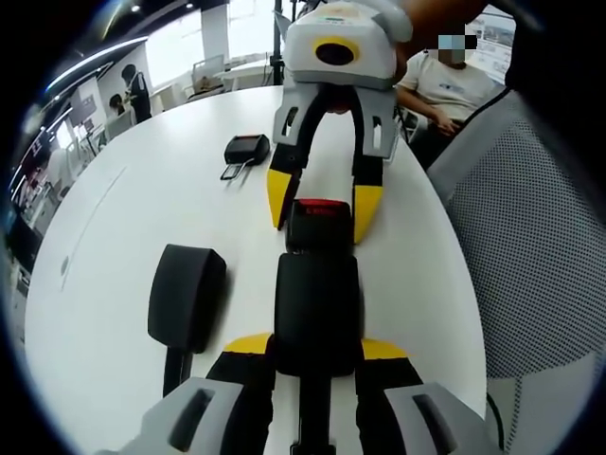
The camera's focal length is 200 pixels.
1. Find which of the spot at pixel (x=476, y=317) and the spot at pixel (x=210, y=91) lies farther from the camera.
The spot at pixel (x=210, y=91)
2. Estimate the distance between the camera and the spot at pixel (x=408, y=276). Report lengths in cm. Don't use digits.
Fifteen centimetres
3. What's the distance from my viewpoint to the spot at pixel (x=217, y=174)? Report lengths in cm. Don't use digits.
Twenty-two centimetres
